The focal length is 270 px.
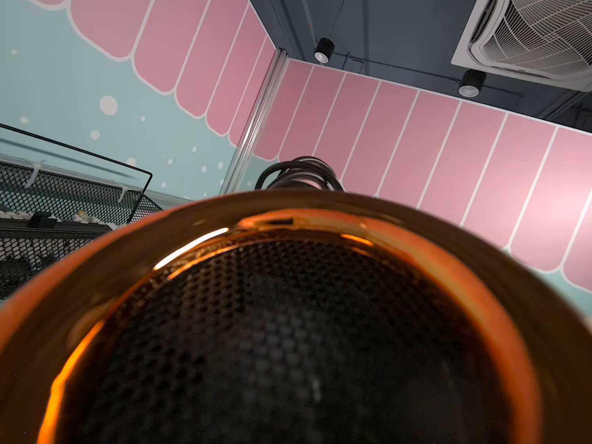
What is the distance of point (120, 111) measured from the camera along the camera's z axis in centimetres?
47.5

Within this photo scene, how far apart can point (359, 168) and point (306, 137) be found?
0.178 metres

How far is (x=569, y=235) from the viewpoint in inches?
23.59

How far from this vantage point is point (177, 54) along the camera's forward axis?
0.533 m

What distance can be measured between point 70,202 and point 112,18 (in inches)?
11.18

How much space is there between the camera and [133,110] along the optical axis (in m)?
0.497

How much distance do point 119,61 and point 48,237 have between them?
0.308 metres

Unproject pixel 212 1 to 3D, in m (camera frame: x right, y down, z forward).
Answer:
(-0.183, -0.447, 0.562)

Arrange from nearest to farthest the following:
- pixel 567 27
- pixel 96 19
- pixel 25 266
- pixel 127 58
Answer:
pixel 25 266, pixel 96 19, pixel 127 58, pixel 567 27

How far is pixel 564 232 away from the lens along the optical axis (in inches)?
23.68

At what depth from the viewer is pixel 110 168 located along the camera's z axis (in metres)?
0.495

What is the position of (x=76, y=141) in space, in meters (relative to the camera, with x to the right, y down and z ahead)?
(-0.364, -0.126, 0.429)

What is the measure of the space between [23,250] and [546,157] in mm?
947

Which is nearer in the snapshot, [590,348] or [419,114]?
[590,348]

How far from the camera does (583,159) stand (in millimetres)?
601

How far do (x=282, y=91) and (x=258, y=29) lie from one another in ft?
0.541

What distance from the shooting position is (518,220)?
0.625 meters

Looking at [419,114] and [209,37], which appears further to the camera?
[419,114]

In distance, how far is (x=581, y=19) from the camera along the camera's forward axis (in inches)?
58.01

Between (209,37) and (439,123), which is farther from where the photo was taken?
(439,123)

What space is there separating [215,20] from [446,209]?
68.5 centimetres

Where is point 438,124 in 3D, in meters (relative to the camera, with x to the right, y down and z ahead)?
(0.363, -0.234, 0.685)

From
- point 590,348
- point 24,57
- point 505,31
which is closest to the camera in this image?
point 590,348
